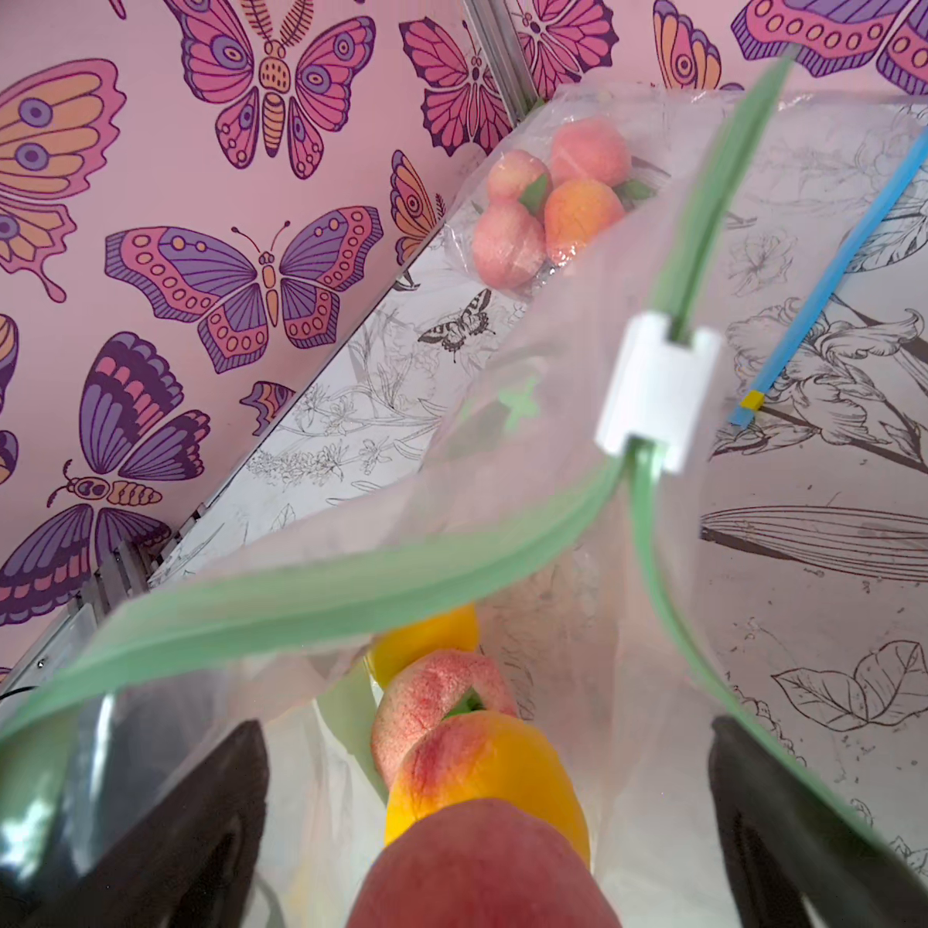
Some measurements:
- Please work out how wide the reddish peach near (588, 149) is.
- 6.9 cm
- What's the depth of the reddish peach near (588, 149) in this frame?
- 45.6 cm
